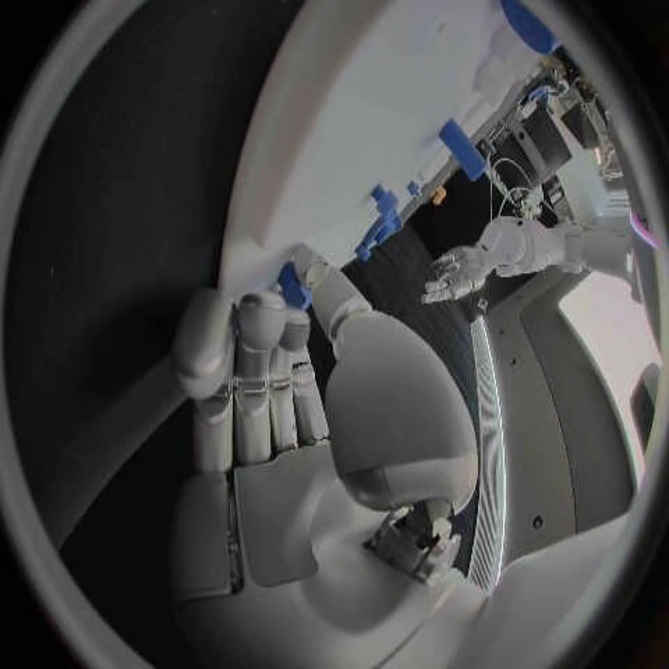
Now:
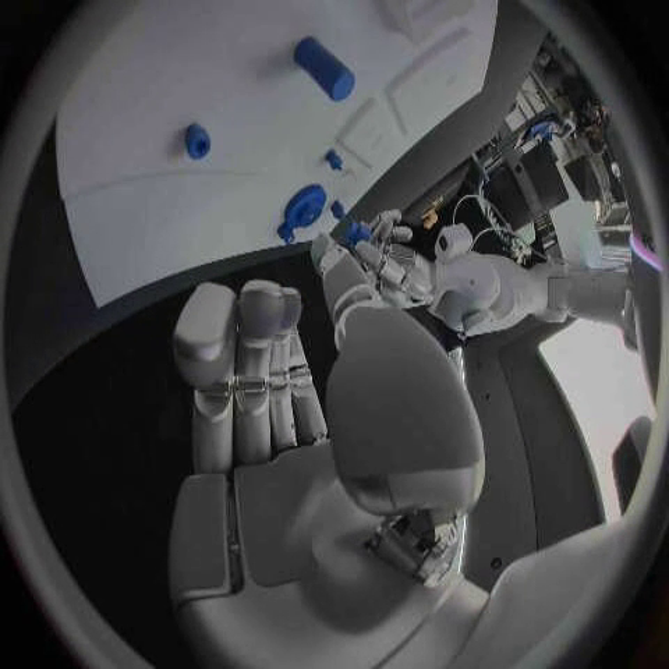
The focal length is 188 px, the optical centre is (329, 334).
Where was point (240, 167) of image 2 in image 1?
[350, 234]
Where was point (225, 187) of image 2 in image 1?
[335, 251]
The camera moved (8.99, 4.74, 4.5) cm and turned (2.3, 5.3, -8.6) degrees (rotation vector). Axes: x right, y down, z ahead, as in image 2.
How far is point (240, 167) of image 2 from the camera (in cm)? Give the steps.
Same point in image 1: (350, 234)
Lens distortion: too large to triangulate
Estimated depth ~ 12.5 cm
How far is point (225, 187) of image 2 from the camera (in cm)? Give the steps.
Same point in image 1: (335, 251)
Lens distortion: too large to triangulate
Estimated depth ~ 13.1 cm
